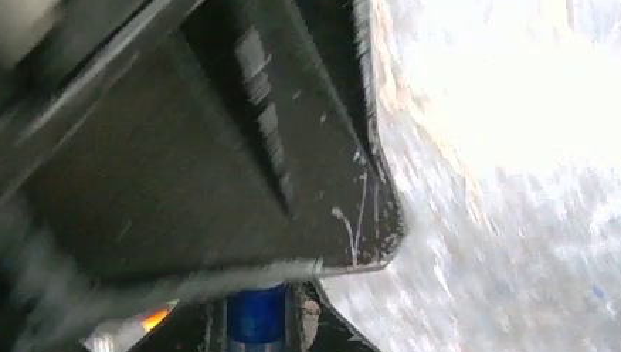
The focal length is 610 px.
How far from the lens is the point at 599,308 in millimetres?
261

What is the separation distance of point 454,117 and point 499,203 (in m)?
0.040

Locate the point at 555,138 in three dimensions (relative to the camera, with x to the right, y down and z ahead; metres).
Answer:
(0.093, -0.014, 0.241)

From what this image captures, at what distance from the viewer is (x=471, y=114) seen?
239 millimetres

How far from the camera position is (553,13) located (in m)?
0.228

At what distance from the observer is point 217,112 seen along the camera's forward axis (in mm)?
92

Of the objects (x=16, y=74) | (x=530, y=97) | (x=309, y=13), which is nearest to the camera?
(x=16, y=74)

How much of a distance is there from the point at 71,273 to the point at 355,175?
0.068 meters

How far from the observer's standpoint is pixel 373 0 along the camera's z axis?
229 millimetres

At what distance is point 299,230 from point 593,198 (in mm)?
176

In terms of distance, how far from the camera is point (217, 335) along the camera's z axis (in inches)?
3.63

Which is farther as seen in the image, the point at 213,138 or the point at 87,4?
the point at 213,138

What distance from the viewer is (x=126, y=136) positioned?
0.078 metres

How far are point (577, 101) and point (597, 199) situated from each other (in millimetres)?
40

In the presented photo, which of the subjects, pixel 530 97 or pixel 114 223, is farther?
pixel 530 97

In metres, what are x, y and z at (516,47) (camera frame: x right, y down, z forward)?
(0.075, -0.047, 0.232)

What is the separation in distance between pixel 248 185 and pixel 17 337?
4.8 cm

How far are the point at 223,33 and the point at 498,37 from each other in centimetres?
17.1

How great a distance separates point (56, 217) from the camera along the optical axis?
68 mm

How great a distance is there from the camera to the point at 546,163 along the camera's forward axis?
24.4 centimetres

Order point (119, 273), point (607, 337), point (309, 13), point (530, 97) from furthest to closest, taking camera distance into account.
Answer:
1. point (607, 337)
2. point (530, 97)
3. point (309, 13)
4. point (119, 273)

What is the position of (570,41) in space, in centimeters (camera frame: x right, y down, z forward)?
(9.4, -4.9, 23.1)

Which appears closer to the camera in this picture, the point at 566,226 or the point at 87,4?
the point at 87,4
